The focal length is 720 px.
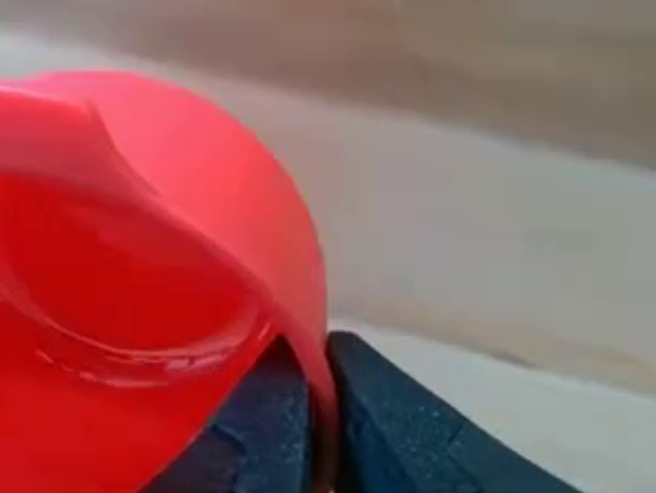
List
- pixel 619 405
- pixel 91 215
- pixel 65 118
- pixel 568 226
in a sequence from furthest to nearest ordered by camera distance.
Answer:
pixel 619 405 → pixel 568 226 → pixel 91 215 → pixel 65 118

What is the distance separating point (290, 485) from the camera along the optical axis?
63mm

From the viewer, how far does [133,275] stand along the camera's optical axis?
134 mm

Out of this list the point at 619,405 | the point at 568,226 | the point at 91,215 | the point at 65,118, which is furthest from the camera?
the point at 619,405

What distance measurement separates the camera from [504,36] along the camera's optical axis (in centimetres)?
14.4

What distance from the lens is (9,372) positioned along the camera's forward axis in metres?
0.13

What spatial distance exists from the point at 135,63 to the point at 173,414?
0.07 meters

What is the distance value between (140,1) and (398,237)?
0.08 meters

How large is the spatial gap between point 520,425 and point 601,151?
7.4 centimetres

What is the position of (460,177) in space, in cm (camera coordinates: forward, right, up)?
(15.8, 2.8, 1.5)

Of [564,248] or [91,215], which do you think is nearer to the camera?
[91,215]

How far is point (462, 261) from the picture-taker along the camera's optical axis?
168mm

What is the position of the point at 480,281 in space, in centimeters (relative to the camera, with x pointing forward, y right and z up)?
(17.0, 3.4, -0.8)

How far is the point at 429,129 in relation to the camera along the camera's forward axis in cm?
15.4

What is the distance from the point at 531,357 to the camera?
0.18m

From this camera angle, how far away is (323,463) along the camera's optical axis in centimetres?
9.3

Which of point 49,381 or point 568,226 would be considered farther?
point 568,226

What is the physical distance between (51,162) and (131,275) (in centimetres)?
6.3

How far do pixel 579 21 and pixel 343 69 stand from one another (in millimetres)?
46

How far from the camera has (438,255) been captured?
0.17 m

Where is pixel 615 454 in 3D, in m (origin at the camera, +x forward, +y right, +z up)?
(0.189, 0.071, -0.052)

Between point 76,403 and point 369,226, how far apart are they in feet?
0.24

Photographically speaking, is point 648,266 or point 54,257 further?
point 648,266
